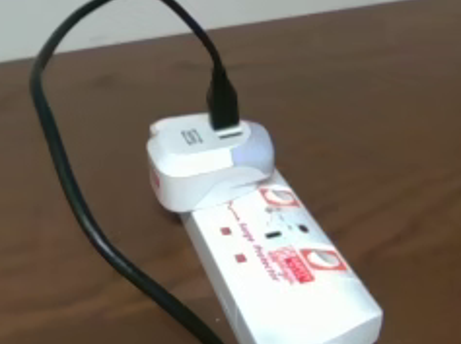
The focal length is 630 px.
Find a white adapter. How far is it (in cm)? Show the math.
Pixel: (211, 164)
Edge pixels: (151, 169), (272, 149)
Size in pixels = √((272 − 151)² + (169 − 149)²) = 123 px
Real size ≈ 6.8 cm
Depth = focal length × real size / size in pixels = 630 × 6.8 / 123 = 34.8 cm
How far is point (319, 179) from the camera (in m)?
0.410
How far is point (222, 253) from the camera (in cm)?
31.6
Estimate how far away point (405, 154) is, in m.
0.427
